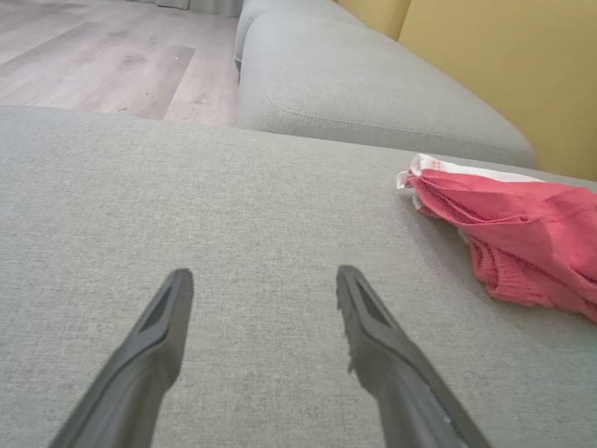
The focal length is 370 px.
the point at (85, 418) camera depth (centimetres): 6
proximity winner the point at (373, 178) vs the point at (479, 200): point at (479, 200)
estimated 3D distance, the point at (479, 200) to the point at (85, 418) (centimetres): 28
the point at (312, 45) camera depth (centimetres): 97
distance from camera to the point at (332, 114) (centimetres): 66
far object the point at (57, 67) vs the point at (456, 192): point at (57, 67)
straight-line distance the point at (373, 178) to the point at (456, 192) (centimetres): 10
